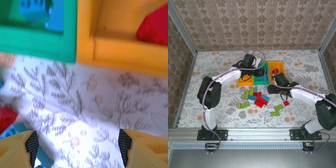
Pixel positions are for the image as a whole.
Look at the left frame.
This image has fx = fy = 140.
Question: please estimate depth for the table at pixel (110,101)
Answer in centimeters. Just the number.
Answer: 15.6

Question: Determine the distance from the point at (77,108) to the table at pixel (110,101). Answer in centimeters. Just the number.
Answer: 3.9

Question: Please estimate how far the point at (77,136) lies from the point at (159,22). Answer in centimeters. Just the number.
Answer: 14.1

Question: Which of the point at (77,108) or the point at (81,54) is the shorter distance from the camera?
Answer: point at (81,54)

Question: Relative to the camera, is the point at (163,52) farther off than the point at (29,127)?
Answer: No

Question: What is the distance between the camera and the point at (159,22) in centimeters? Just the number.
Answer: 12.5

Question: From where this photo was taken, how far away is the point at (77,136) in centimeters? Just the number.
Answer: 15.5

